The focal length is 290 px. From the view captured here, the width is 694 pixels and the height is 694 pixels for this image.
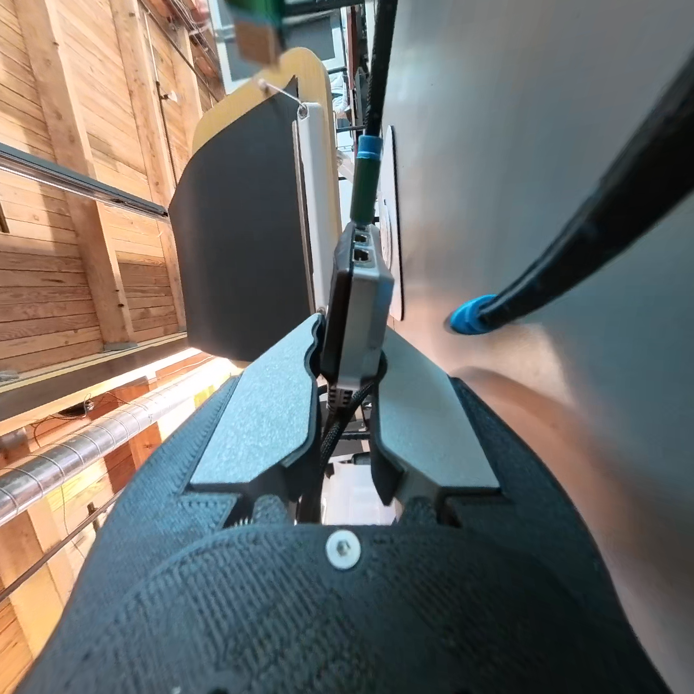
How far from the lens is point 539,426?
0.088 meters

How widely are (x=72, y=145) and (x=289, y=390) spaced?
3945 mm

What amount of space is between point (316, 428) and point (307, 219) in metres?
0.276

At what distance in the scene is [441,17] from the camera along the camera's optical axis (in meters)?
0.143

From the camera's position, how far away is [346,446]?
89.8 cm

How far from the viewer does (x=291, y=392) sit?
8.8cm

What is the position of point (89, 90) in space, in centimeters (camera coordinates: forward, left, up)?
(304.2, 268.6, 267.9)

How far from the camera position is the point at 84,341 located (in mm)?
2759

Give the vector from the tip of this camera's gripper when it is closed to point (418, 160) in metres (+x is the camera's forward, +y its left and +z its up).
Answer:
(0.066, -0.054, 0.124)

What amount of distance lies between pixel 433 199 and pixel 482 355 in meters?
0.114

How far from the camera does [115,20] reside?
3461 mm

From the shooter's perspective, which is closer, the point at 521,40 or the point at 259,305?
the point at 521,40

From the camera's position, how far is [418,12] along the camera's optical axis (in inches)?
7.28

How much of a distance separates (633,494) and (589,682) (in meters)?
0.035

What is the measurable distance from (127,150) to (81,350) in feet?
8.237

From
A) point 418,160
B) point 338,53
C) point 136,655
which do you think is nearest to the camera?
point 136,655

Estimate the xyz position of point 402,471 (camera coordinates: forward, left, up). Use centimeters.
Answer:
(6.8, -1.3, -2.9)

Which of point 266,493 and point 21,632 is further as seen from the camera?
point 21,632

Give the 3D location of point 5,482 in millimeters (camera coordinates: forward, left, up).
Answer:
(1495, 1752, -695)

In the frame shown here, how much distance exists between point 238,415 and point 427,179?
19.5 centimetres

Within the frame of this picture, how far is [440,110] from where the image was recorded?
157 millimetres

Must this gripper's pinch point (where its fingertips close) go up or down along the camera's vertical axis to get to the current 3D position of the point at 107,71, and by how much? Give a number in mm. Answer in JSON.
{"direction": "up", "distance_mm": 3103}

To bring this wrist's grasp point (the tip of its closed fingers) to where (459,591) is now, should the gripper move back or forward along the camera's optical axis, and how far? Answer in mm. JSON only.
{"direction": "back", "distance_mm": 107}

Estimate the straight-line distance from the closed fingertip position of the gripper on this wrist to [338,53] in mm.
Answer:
867

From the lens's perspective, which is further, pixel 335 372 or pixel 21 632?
pixel 21 632

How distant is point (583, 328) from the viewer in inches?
2.63

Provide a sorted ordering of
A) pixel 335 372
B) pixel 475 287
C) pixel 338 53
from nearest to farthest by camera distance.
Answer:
pixel 335 372, pixel 475 287, pixel 338 53
